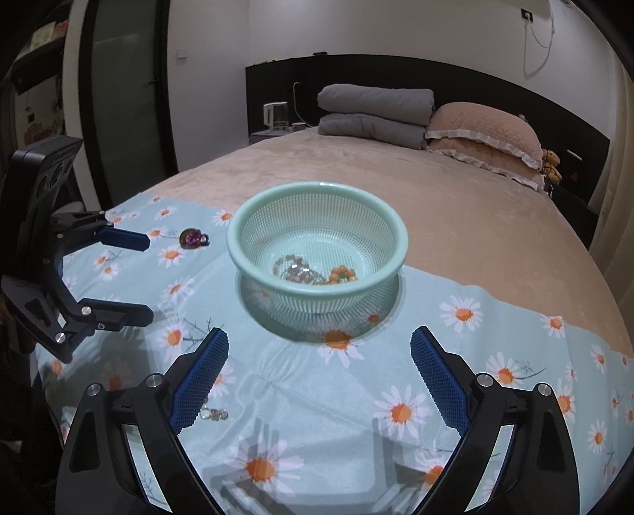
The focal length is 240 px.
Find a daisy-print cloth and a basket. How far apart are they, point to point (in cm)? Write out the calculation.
Daisy-print cloth: pixel (333, 424), depth ≈ 17.6 cm
Basket: pixel (327, 224), depth ≈ 37.2 cm
Gap in the image plane ≈ 19.9 cm
Depth gap = 37.2 - 17.6 = 19.6 cm
Distance = sqrt(gap in the image plane^2 + depth gap^2) = sqrt(19.9^2 + 19.6^2) = 27.9 cm
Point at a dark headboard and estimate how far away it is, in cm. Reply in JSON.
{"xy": [483, 92], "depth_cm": 92.9}
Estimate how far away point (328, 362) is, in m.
0.22
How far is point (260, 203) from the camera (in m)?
0.31
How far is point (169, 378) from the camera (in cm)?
6.9
